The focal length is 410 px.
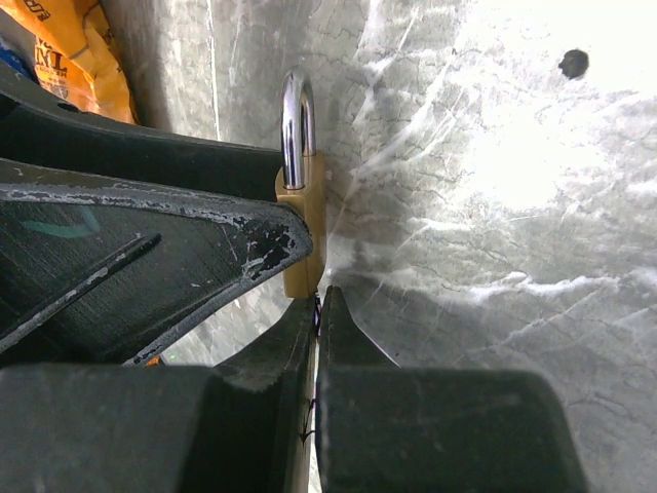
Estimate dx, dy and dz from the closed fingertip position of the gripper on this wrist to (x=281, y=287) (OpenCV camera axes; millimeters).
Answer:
(-20, 1, 36)

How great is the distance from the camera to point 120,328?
0.107m

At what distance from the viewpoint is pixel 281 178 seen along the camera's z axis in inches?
4.15

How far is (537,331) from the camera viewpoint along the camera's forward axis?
0.092 m

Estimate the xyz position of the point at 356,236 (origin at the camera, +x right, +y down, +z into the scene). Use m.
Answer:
(0.007, -0.002, 0.132)

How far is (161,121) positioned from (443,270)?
204 mm

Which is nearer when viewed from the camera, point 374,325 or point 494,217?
point 494,217

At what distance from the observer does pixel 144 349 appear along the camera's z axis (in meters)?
0.104

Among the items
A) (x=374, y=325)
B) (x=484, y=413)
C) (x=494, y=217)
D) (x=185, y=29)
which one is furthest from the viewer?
(x=185, y=29)

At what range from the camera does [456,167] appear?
95mm

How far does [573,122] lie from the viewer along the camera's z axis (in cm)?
7.3

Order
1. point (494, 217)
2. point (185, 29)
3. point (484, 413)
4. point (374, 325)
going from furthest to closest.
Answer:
point (185, 29) > point (374, 325) > point (494, 217) > point (484, 413)

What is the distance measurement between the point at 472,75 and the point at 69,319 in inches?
4.51

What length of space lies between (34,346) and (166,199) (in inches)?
2.17

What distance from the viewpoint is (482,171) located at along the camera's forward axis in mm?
90

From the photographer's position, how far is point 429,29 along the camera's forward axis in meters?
0.089

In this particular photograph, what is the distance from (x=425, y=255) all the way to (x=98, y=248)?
0.083 metres

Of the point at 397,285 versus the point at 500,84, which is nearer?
the point at 500,84

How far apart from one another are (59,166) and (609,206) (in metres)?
0.141

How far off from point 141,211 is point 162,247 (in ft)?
0.033

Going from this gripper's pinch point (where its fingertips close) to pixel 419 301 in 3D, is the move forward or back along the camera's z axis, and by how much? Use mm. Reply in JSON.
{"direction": "back", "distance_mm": 31}

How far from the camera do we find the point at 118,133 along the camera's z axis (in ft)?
0.391

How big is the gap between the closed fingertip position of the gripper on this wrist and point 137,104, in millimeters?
204

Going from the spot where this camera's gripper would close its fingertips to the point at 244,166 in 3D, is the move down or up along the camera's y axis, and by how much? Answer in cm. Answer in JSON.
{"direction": "up", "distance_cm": 4.3}

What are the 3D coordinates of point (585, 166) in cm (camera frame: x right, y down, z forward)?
(4.6, -1.4, 7.4)

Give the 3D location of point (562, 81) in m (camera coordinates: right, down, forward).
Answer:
(0.041, -0.029, 0.072)
